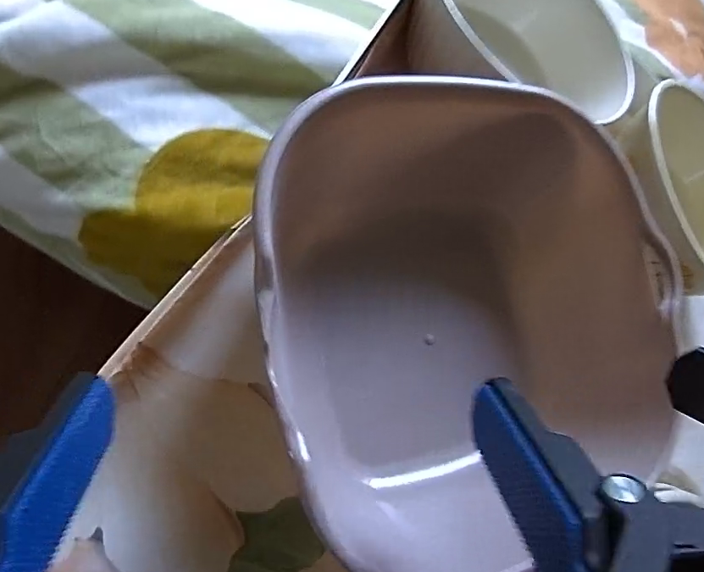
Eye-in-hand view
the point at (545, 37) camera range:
0.236 meters.
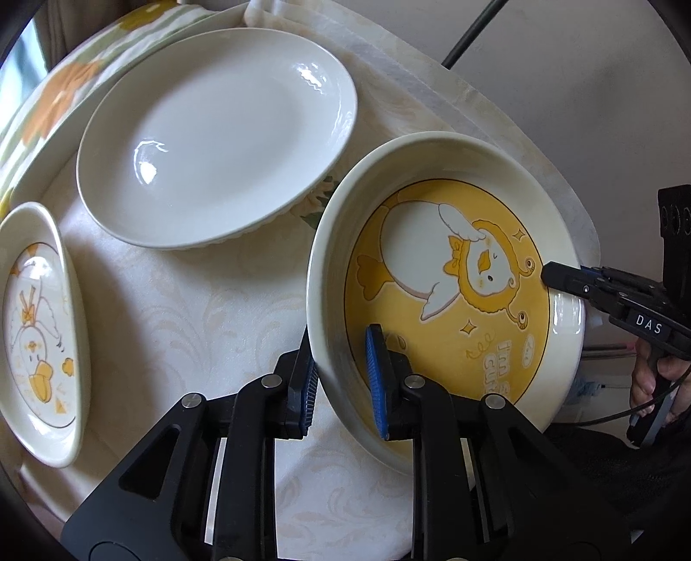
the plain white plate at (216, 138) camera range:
0.152 meters.
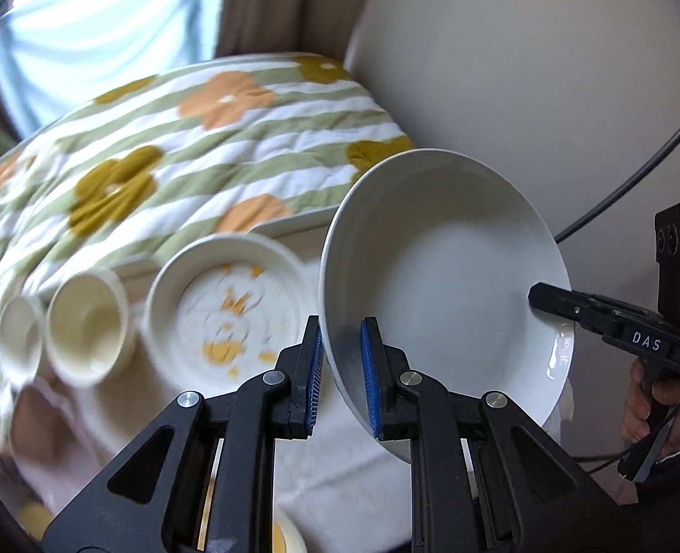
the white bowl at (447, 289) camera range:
0.156 meters.
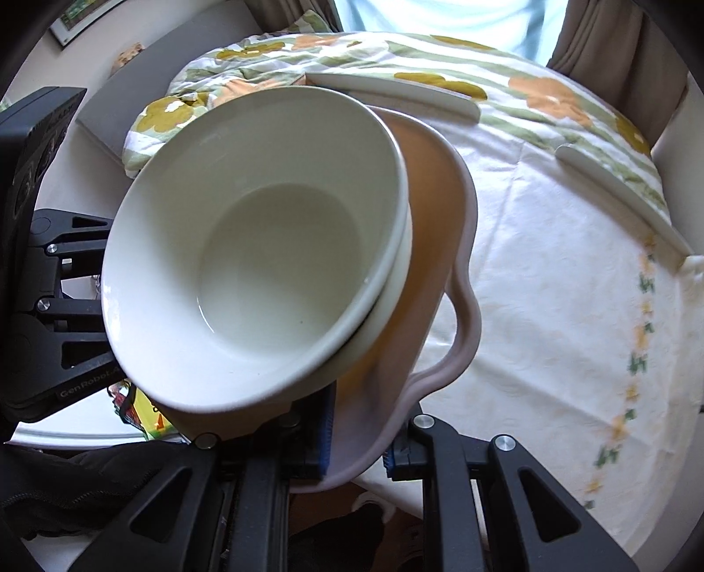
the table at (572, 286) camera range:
0.186 meters.
